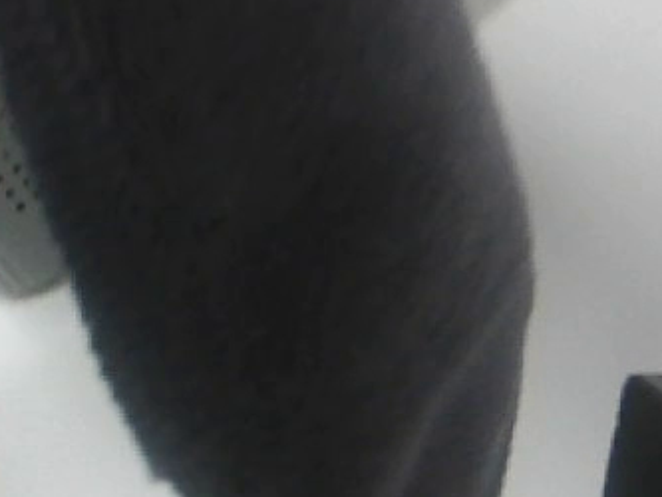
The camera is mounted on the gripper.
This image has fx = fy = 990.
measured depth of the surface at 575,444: 375 mm
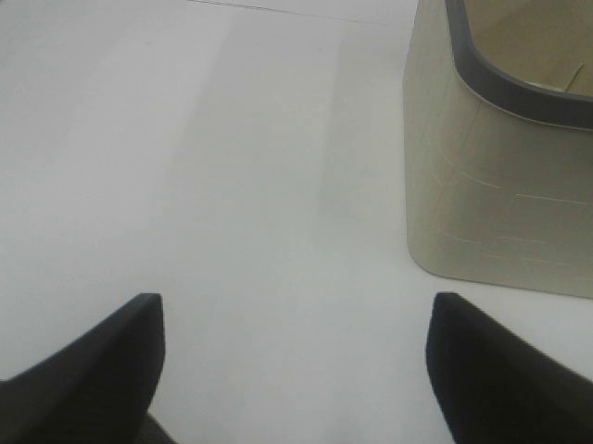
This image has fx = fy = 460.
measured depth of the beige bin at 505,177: 297 mm
